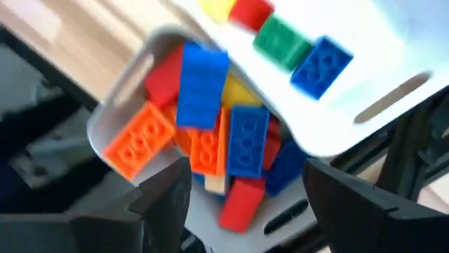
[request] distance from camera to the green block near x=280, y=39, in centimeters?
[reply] 20.4 cm
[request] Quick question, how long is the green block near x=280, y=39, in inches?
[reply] 1.8 in
